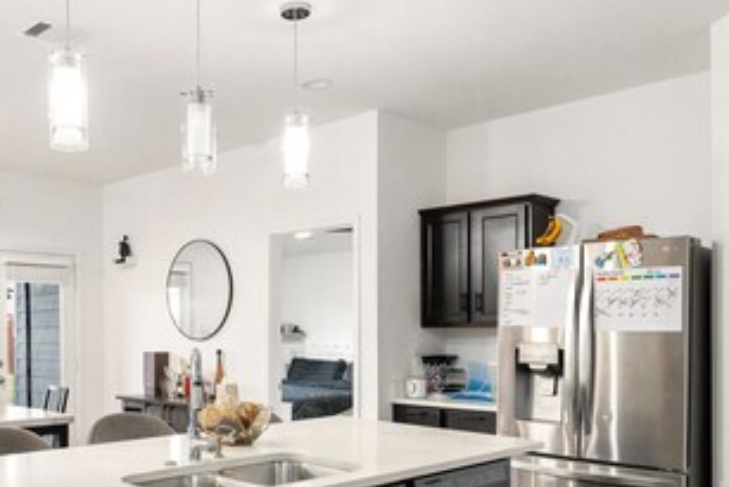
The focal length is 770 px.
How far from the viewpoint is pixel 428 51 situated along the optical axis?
4097 mm

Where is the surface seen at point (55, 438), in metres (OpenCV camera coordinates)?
(-2.00, 1.26, 4.64)

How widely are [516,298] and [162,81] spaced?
225 cm

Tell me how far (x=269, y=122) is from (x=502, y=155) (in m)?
1.54

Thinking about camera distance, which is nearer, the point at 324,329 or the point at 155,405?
the point at 155,405

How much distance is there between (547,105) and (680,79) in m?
0.74

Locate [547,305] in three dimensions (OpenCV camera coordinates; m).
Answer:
(0.89, 0.33, 4.12)

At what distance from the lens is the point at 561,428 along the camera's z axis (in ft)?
13.2

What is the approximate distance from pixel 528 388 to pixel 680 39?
71.7 inches

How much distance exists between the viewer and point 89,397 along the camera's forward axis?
22.0ft

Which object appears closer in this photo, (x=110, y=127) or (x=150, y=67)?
(x=150, y=67)

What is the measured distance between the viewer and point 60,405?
5.13m

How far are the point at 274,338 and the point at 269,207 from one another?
95 centimetres

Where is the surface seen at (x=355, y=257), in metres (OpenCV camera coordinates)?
(-0.08, 0.10, 5.05)

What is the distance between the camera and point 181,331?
6.15 m

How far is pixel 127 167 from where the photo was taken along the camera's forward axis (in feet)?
20.9

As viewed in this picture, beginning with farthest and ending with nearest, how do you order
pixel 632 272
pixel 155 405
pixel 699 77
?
pixel 155 405 → pixel 699 77 → pixel 632 272

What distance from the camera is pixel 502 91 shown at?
483 centimetres

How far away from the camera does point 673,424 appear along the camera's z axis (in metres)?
3.73

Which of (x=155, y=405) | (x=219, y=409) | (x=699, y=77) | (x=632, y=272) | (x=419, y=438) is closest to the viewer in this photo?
(x=219, y=409)

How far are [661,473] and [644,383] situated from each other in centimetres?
42

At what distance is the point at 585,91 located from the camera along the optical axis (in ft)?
16.2

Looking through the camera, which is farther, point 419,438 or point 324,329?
point 324,329
